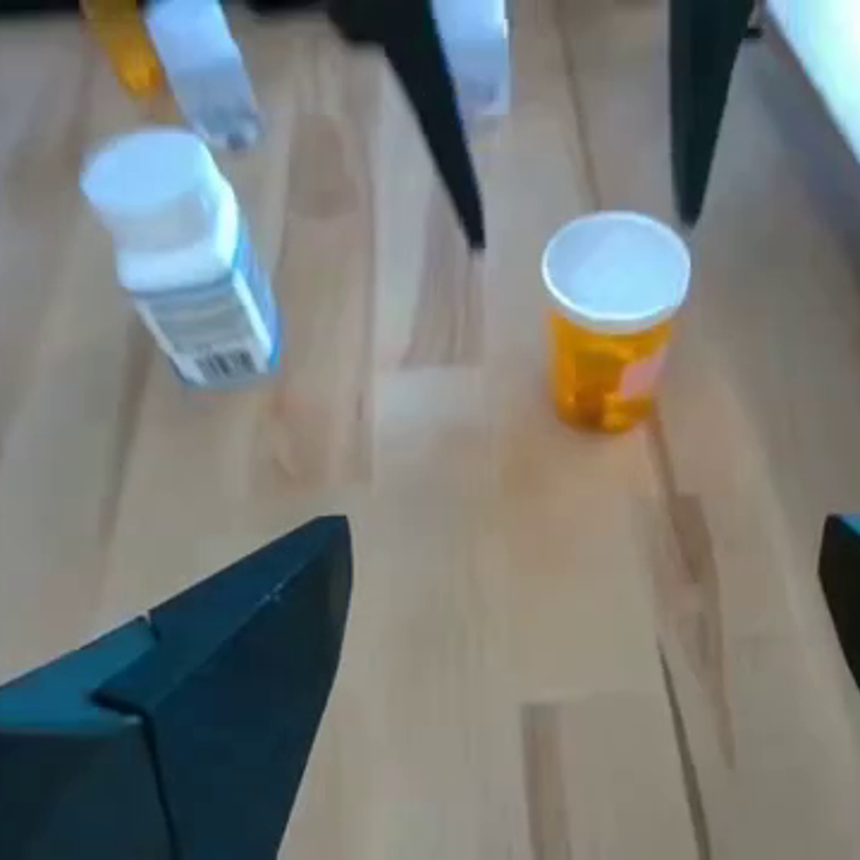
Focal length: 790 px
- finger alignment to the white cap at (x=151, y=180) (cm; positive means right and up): (-12.8, 4.4)
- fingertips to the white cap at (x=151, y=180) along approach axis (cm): 15.2
